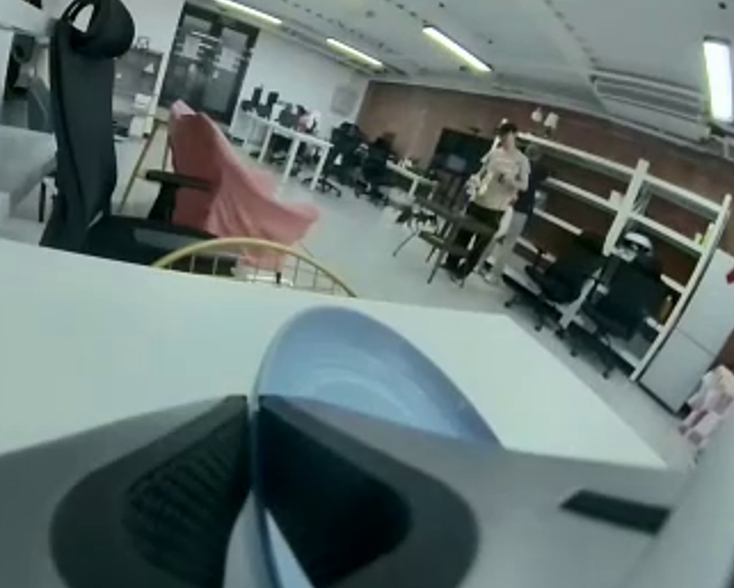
Figure out whether the surface at (142, 207) or the surface at (415, 65) is nearer the camera.
the surface at (142, 207)
For my depth test, please say which of the surface at (570, 335) and the surface at (424, 184) is the farther object.
the surface at (424, 184)
The surface at (259, 113): less than 6 m from camera? Yes or no?
yes
